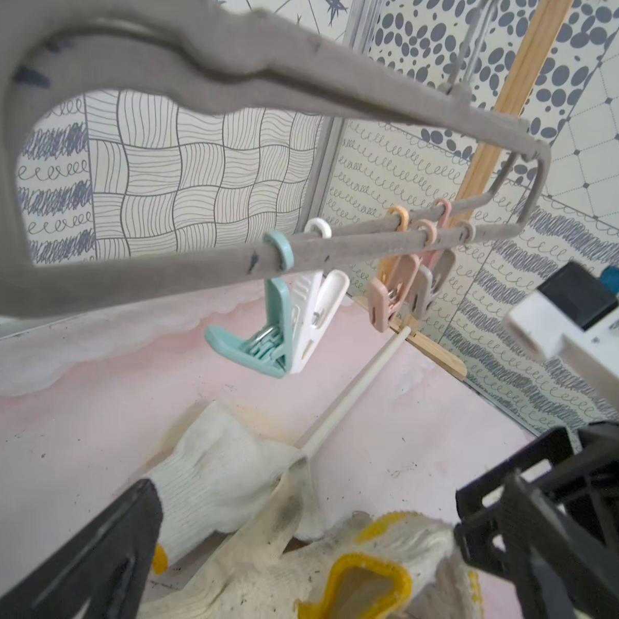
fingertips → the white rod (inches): 14.6
